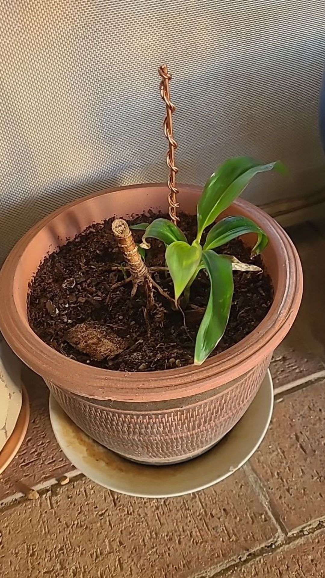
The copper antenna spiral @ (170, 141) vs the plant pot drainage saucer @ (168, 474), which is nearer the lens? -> the copper antenna spiral
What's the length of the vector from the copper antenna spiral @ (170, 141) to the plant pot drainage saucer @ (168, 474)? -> roughly 47.5 cm
